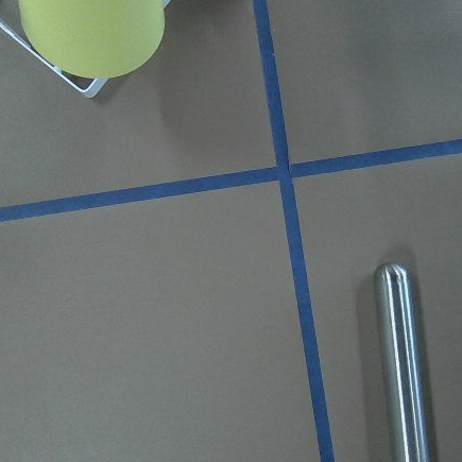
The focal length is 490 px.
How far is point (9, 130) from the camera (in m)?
0.35
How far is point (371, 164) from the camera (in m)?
0.35
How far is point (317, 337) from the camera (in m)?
0.35
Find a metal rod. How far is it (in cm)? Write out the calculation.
Position in the image: (395, 321)
Edges: (385, 383), (419, 380)
Span in pixels = √((419 - 385)² + (383 - 380)²) = 34 px
Physical span ≈ 2.3 cm
Distance = focal length · physical span / span in pixels = 490 · 2.3 / 34 = 33.1 cm
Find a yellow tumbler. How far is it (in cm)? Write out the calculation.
Position in the image: (93, 32)
Edges: (27, 33), (161, 33)
Span in pixels = 161 - 27 = 134 px
Physical span ≈ 6.7 cm
Distance = focal length · physical span / span in pixels = 490 · 6.7 / 134 = 24.5 cm
